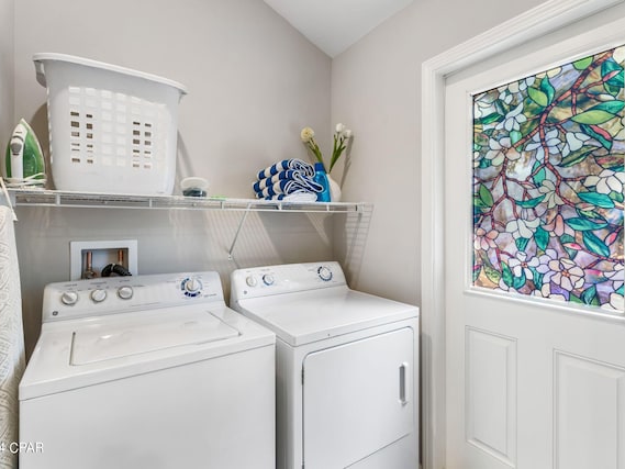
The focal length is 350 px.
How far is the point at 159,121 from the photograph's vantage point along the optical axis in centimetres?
144

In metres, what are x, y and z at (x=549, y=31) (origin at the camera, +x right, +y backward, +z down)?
(0.91, -1.31, -0.78)

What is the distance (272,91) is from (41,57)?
3.84 feet

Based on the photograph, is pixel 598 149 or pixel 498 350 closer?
pixel 598 149

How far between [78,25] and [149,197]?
0.92 meters

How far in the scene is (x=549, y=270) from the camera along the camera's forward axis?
1.37 m

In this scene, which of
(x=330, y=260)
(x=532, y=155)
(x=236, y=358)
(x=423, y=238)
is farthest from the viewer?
(x=330, y=260)

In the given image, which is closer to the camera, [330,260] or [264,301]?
[264,301]

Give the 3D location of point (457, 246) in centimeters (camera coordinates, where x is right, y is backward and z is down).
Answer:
(70, -167, 6)

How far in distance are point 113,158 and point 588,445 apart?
2.05m

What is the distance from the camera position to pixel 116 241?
1678 millimetres

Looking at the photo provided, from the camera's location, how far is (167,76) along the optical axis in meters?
1.78

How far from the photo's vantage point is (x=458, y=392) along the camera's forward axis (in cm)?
167

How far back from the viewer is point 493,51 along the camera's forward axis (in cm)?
147

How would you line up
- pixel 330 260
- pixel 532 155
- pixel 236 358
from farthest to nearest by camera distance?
pixel 330 260 > pixel 532 155 > pixel 236 358

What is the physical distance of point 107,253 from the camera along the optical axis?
1.67 meters

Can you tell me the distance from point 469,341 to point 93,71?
1.94 m

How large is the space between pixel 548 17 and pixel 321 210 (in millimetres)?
1426

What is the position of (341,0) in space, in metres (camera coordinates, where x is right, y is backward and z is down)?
(0.16, -1.89, -1.28)

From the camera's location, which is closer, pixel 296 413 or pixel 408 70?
pixel 296 413

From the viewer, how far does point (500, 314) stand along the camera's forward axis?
1.51 meters

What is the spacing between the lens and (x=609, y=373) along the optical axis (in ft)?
3.90

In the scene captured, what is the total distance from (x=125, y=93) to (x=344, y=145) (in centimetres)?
129
